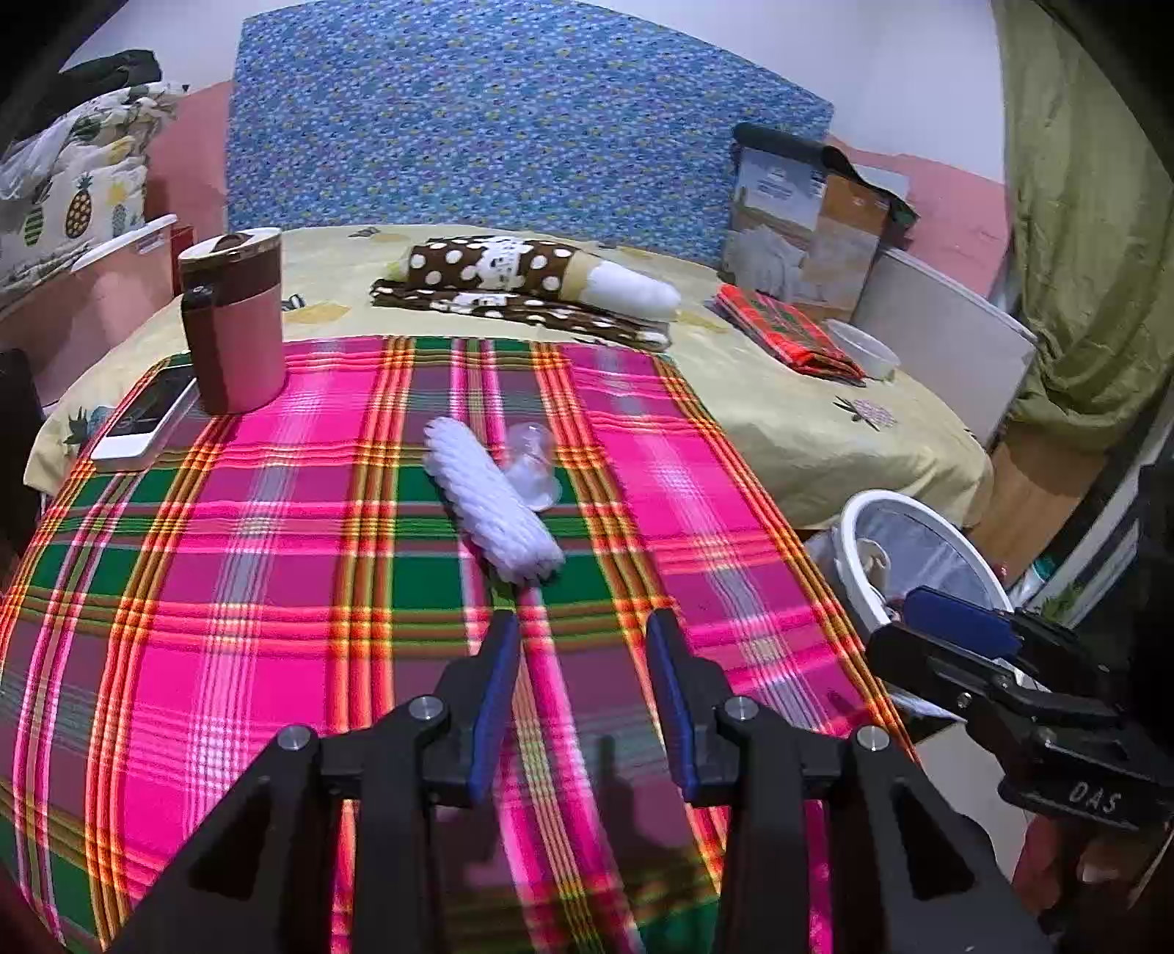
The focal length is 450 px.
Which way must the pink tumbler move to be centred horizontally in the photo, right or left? right
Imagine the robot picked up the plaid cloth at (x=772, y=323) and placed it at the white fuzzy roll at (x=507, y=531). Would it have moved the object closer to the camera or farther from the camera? closer
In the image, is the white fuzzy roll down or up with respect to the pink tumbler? down
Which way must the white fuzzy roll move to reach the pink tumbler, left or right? left
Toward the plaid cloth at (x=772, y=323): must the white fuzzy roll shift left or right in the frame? right
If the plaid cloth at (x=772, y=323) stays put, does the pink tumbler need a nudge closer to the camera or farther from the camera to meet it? farther
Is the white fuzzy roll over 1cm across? yes
